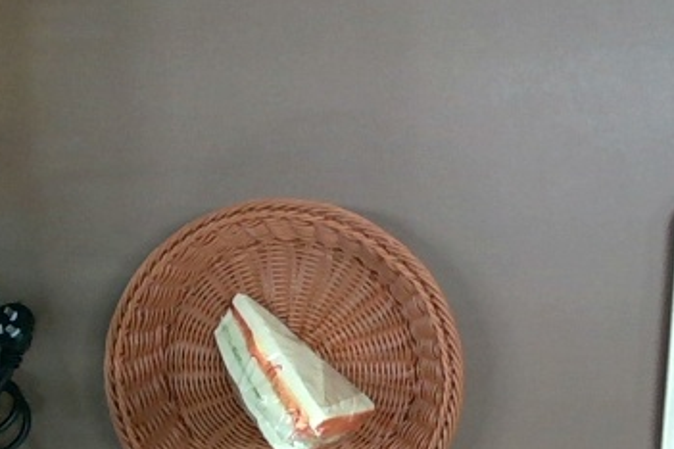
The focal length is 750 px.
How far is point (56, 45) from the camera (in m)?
0.63
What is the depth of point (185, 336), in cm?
64.7
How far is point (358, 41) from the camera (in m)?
0.63
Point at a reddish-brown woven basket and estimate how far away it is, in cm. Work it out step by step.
Pixel: (315, 261)
Endpoints: (106, 373), (461, 373)
Span in the image = 461 - 106 = 355 px
True span ≈ 29.0 cm
Depth = focal length · true span / span in the image = 750 · 29.0 / 355 = 61.3 cm
